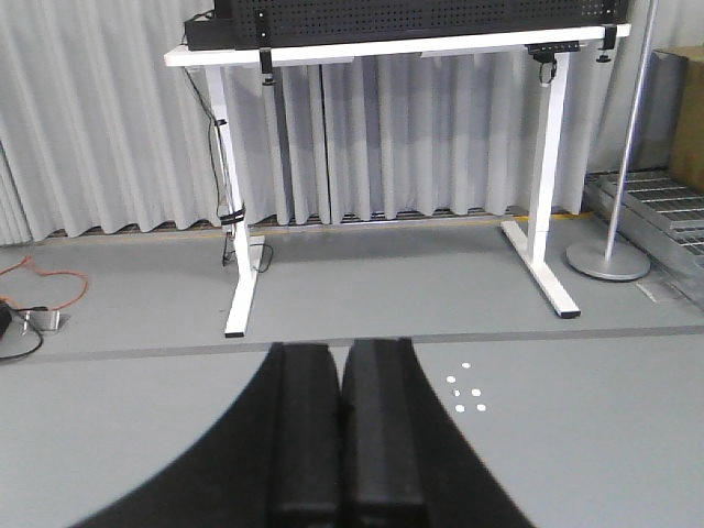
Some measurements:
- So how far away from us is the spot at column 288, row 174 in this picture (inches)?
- 88.3 inches
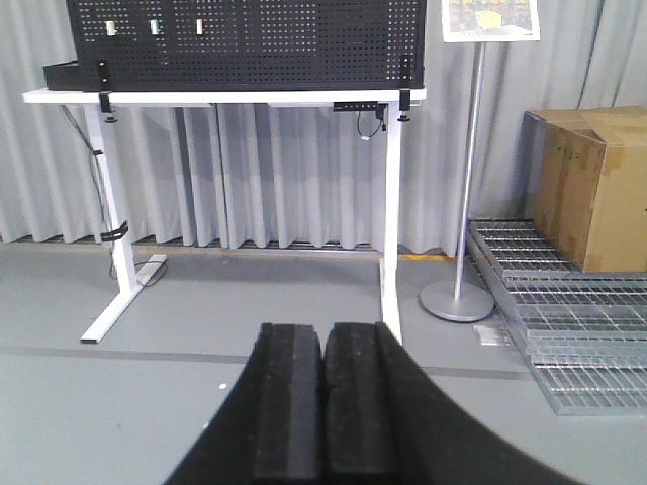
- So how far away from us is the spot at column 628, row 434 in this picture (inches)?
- 51.1 inches
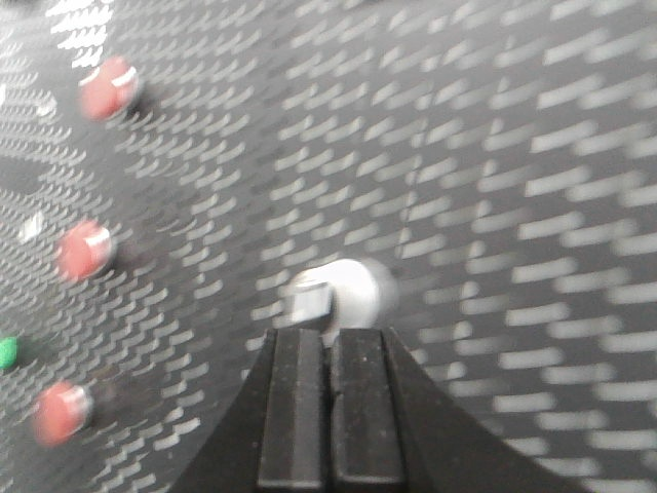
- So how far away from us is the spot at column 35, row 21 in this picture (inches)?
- 18.6 inches
